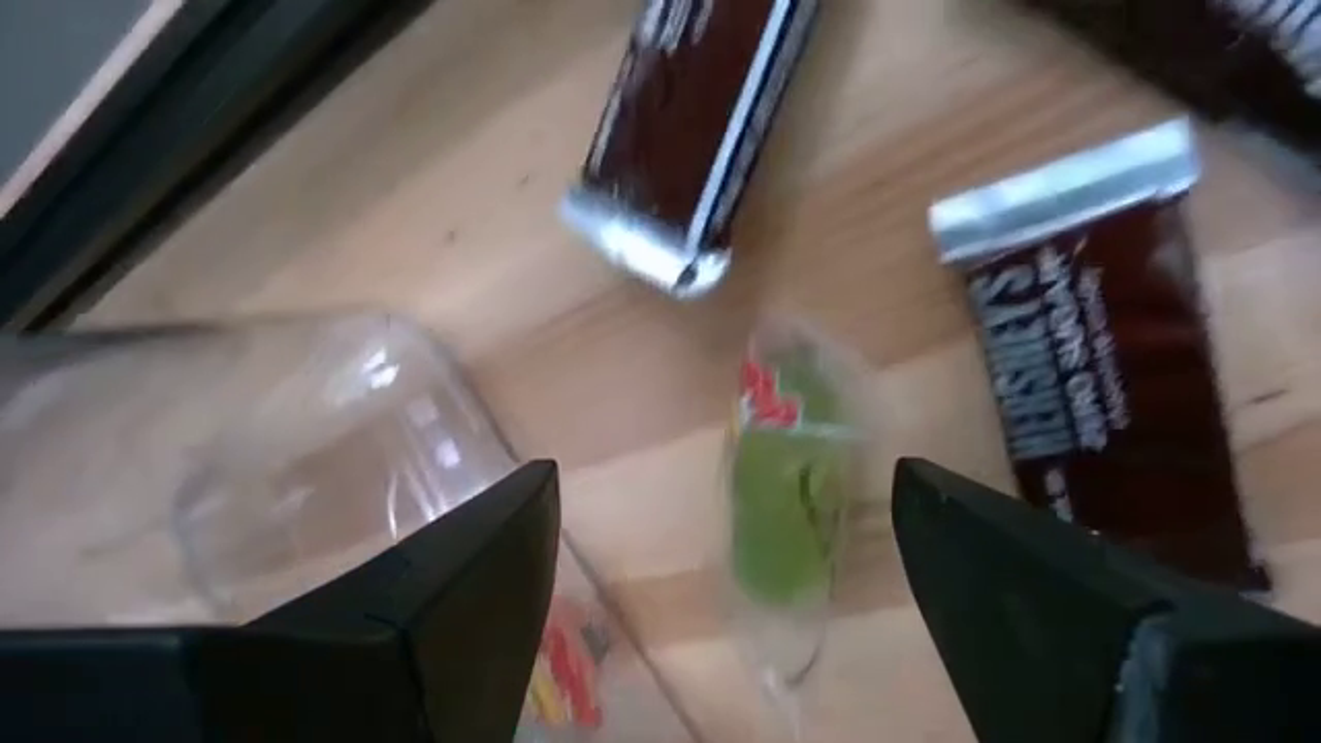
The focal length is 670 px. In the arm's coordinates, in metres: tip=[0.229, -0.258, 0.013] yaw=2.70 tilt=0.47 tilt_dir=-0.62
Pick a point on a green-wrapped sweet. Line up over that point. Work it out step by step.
Green-wrapped sweet: pixel (795, 486)
Going straight down, the gripper lands at: (773, 447)
Gap right in the image ≈ 0.004 m
Gap up in the image ≈ -0.007 m
Image right, in the arm's axes = (cos(yaw), sin(yaw)) = (cos(2.70), sin(2.70)) = (-0.904, 0.427)
Image up, in the arm's axes = (-sin(yaw), cos(yaw)) = (-0.427, -0.904)
Move = gap right × image right + gap up × image up = 0.004 × (-0.904, 0.427) + (-0.007) × (-0.427, -0.904) = (-0.001, 0.008) m
Target = tip + move = (0.229, -0.258) + (-0.001, 0.008) = (0.228, -0.250) m
Length of the move = √((-0.001)² + 0.008²) = 0.008 m
Lined up to begin with (within 0.02 m)? 0.008 < 0.02, so yes
